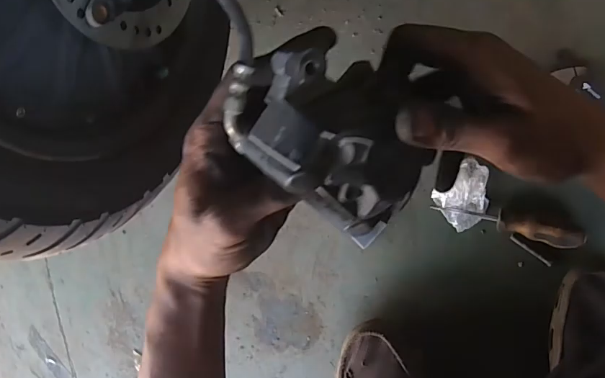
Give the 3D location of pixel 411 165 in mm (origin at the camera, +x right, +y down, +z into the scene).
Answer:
(56, -13, 225)

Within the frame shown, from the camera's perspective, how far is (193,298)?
26.6 centimetres

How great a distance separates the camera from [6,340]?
0.720m

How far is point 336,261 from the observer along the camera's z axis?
1.623 ft

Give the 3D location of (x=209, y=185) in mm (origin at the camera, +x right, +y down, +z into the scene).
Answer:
(-50, -3, 238)

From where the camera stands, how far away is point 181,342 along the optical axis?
0.267 metres

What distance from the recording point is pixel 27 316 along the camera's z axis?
68.2 centimetres

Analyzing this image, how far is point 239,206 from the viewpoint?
0.226 meters

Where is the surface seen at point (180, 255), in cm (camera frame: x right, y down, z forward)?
(-7.1, 3.7, 25.0)

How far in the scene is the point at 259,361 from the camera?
1.766ft

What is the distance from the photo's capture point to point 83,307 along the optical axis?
628mm

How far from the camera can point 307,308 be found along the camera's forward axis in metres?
0.508
